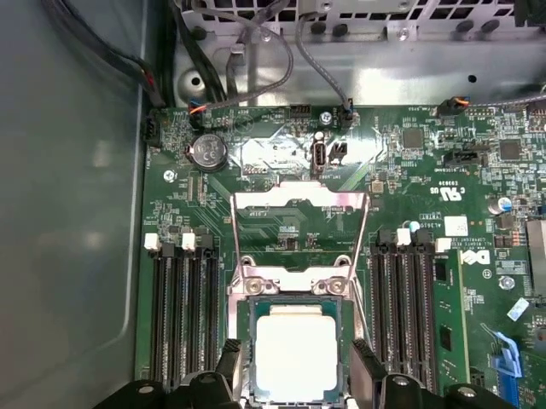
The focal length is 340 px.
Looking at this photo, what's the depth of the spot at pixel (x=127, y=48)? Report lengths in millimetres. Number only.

189

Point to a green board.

(x=478, y=341)

